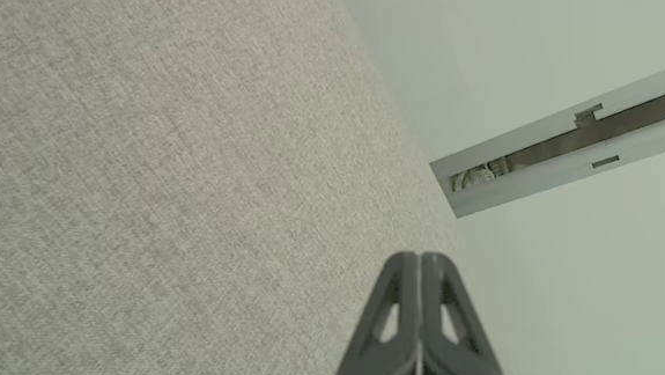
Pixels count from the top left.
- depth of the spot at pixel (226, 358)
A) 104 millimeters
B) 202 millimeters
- B)
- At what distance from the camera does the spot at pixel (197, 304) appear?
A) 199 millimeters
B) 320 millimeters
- A)
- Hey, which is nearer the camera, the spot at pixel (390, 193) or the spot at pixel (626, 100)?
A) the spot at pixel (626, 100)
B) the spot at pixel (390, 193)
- B)
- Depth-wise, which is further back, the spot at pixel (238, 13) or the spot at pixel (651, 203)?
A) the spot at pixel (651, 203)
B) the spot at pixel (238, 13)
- A)
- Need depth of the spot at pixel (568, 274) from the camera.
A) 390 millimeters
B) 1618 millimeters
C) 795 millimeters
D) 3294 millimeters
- C)
